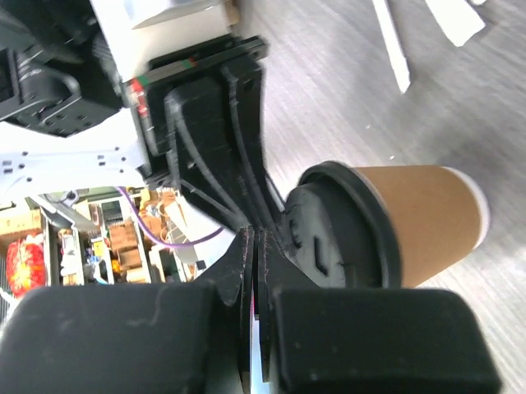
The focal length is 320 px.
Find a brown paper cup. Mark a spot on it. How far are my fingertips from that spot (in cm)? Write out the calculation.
Where the fingertips would meet: at (258, 235), depth ≈ 14.9 cm
Brown paper cup: at (437, 208), depth ≈ 16.8 cm
Ahead = object depth - fingertip depth = 16.8 - 14.9 = 1.9 cm
Right of the fingertips ≈ 9.4 cm
Down from the fingertips ≈ -1.2 cm
Straight-line distance = √(ahead² + right² + down²) = √(1.9² + 9.4² + (-1.2)²) = 9.7 cm
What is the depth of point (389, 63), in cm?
23.4
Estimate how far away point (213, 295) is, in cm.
3.9
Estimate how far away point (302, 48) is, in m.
0.327
